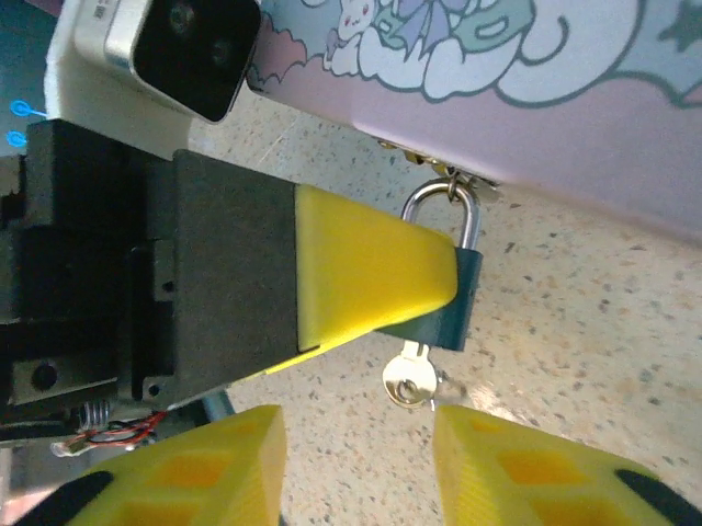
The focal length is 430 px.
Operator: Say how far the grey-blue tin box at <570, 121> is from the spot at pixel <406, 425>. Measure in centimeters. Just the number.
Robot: 14.2
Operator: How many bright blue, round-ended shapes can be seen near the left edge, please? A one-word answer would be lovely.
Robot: Two
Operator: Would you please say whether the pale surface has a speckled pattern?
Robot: Yes, it's speckled.
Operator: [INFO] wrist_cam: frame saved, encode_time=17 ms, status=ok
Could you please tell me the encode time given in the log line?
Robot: 17 ms
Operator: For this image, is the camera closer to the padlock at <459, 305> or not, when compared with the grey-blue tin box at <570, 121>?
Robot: No
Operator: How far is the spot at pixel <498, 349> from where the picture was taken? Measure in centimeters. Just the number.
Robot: 14.7
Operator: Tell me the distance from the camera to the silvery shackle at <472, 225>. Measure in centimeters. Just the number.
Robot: 10.1
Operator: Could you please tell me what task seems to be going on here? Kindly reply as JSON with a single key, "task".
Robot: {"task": "handling a padlock with a key in it, attached to a box"}
